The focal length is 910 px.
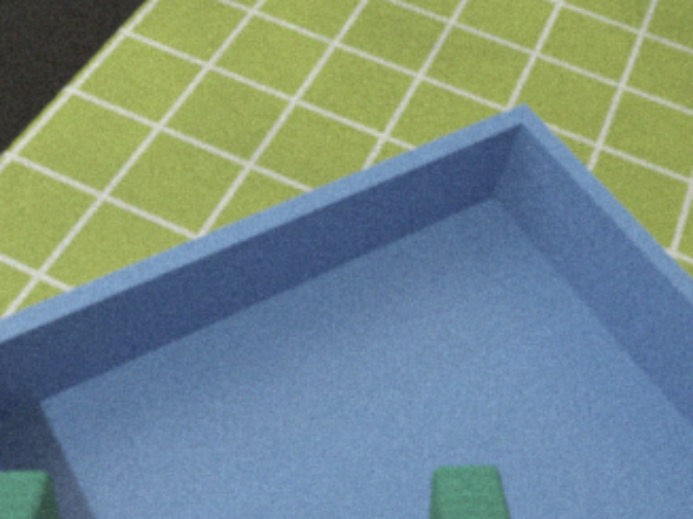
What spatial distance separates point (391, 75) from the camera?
31.2 centimetres

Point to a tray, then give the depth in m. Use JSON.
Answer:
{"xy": [327, 422], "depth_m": 0.231}

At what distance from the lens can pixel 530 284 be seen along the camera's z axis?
0.864ft

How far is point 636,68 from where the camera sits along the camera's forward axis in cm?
32.8

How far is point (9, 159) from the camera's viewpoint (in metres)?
0.272

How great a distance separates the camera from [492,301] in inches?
10.17

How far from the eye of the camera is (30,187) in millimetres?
267

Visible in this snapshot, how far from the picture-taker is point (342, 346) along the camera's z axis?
24.4 cm

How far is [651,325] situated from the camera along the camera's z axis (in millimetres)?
240

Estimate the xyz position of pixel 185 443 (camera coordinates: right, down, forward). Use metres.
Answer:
(-0.040, 0.046, 0.223)

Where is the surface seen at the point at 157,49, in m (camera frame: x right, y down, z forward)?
(-0.064, -0.071, 0.306)
